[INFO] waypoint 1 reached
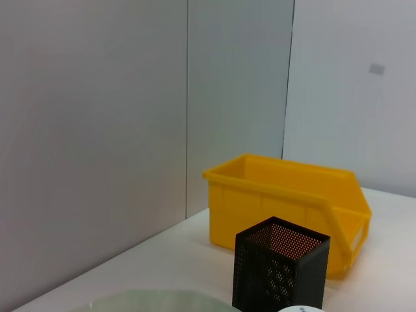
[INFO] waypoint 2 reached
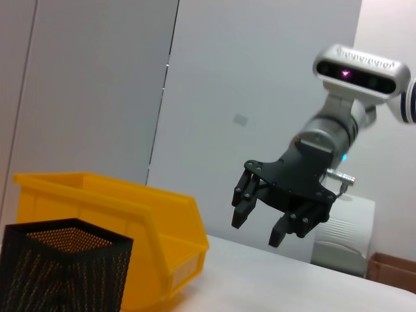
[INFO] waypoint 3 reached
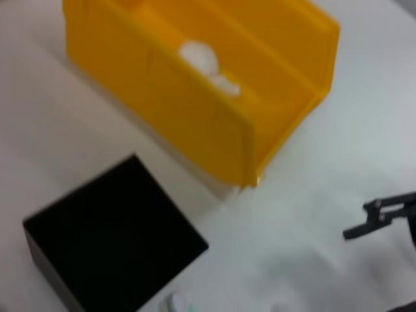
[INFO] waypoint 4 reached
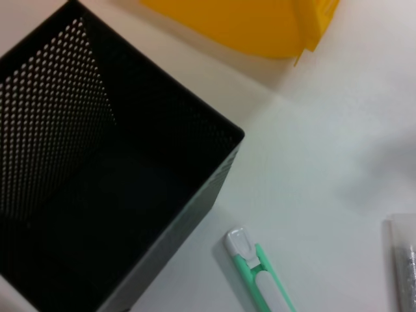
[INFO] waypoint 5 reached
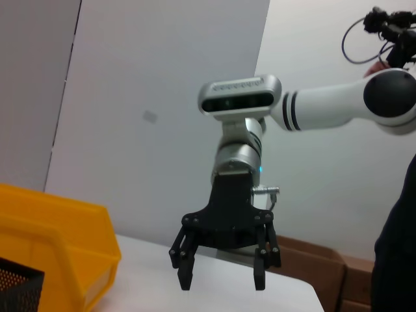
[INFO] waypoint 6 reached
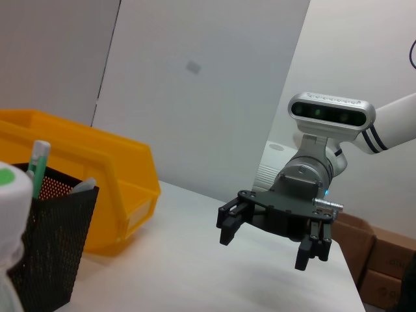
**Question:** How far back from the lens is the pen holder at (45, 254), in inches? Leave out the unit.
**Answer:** 11.9

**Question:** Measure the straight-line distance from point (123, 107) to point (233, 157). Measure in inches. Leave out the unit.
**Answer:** 10.9

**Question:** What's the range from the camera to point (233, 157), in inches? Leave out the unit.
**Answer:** 35.2

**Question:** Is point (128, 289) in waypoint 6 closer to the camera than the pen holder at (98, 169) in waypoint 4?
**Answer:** No.

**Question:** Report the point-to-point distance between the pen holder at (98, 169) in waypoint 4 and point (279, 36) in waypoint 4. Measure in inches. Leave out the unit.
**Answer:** 4.8

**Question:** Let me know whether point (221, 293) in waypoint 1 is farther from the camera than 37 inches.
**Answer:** No.

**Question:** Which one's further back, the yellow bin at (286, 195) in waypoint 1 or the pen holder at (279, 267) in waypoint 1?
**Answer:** yellow bin

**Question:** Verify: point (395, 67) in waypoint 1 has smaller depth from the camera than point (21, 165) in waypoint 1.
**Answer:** No.

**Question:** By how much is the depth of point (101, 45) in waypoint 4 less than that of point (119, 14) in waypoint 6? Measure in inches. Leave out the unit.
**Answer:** 29.0

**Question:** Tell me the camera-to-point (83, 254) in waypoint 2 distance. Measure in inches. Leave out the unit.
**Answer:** 11.2

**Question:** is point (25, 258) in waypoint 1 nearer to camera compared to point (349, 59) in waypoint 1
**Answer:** Yes.

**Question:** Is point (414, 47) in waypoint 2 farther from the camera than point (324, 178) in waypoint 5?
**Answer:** No.

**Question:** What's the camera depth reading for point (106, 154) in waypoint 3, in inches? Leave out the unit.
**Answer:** 13.8

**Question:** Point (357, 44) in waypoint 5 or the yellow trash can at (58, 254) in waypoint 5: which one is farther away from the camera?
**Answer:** point (357, 44) in waypoint 5

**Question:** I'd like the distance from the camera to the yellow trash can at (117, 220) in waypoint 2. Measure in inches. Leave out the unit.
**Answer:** 17.1

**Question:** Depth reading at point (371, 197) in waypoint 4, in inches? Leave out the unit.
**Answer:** 9.0

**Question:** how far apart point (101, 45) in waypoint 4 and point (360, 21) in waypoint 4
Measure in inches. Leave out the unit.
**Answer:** 7.8

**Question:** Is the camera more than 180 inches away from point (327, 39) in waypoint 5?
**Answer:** No.

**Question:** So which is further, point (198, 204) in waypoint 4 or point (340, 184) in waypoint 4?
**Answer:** point (340, 184) in waypoint 4

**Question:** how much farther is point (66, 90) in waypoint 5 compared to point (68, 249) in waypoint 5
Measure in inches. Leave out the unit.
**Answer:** 18.4

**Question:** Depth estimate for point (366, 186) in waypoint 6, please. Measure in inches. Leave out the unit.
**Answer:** 113.5

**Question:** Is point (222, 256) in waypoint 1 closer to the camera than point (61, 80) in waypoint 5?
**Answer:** Yes.

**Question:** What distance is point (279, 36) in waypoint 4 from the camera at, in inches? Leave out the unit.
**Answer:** 8.2

